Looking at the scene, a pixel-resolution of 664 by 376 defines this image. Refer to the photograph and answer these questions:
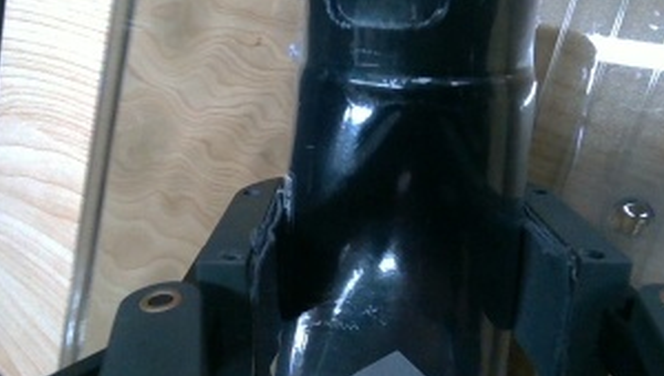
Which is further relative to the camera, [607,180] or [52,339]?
[52,339]

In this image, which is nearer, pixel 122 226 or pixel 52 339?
pixel 122 226

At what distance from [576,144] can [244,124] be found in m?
0.104

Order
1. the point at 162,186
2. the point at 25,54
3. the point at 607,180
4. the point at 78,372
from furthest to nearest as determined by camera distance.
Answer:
the point at 25,54 > the point at 162,186 > the point at 607,180 > the point at 78,372

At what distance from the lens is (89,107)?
217 mm

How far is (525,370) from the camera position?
0.116 meters

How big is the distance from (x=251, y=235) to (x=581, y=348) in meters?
0.054

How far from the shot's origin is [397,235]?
7.5 centimetres

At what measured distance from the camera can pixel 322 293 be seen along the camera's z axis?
0.080m

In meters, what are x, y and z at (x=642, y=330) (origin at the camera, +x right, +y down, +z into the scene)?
(0.042, 0.019, 0.062)

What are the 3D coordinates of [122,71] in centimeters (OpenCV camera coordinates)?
(-8.7, -4.8, 20.2)

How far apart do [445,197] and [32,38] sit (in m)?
0.247

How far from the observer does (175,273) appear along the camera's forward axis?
0.190 m

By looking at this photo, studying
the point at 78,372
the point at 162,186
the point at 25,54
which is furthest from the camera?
the point at 25,54

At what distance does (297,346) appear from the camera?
0.082 meters

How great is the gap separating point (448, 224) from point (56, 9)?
0.754 feet

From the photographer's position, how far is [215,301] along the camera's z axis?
7.3cm

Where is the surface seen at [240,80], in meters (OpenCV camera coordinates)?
(-0.031, -0.037, 0.166)

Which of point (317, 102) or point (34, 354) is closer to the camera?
point (317, 102)

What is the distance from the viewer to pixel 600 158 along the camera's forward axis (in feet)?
0.341

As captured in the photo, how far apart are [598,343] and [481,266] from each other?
0.81 inches

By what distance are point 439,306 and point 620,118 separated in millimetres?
62

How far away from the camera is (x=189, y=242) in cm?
18.4
